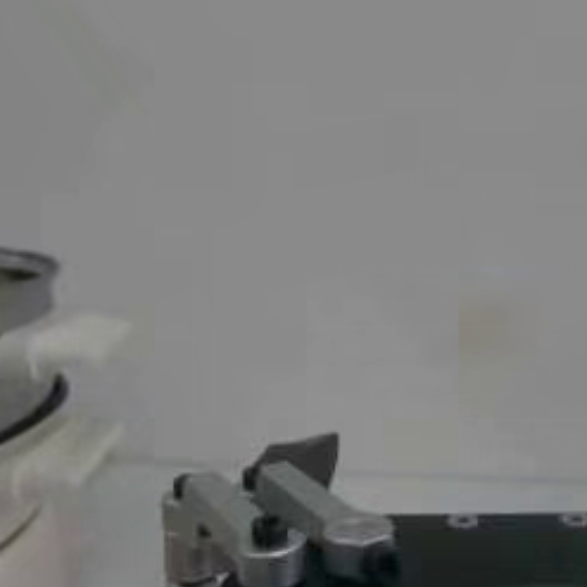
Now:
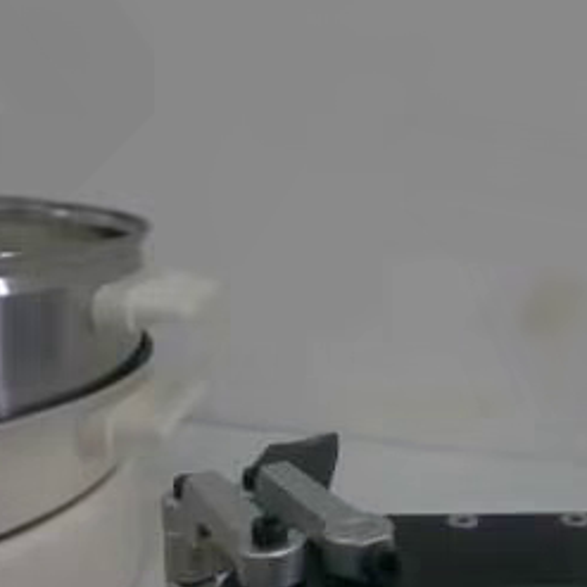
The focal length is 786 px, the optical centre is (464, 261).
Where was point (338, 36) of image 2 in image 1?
[261, 64]
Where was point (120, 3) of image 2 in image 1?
[34, 37]
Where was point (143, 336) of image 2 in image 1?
[57, 379]
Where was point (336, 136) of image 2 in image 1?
[263, 164]
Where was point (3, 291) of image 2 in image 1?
out of view
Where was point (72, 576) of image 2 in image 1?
out of view
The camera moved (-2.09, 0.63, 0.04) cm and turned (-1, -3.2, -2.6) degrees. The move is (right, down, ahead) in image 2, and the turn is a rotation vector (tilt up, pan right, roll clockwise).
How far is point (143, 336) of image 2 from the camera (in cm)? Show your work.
Same point in image 1: (57, 379)
Lens distortion: small
With the camera's turn undone = (57, 379) rotated by (1, 3.2, 2.6) degrees = (108, 345)
Shift in x = 108 - 143 = -35 px
Pixels from centre = 108 - 464 = -356 px
Depth = (focal length * move right - pixels from centre * move ahead) / shift = (786 * (-2.09) - (-356) * 0.04) / (-35) = (-1642.74 - (-14.24)) / (-35) = -1628.5 / (-35) = 46.5 cm
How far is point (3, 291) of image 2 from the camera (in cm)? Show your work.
Same point in image 1: out of view, so can't triangulate
Estimated depth: about 34.0 cm
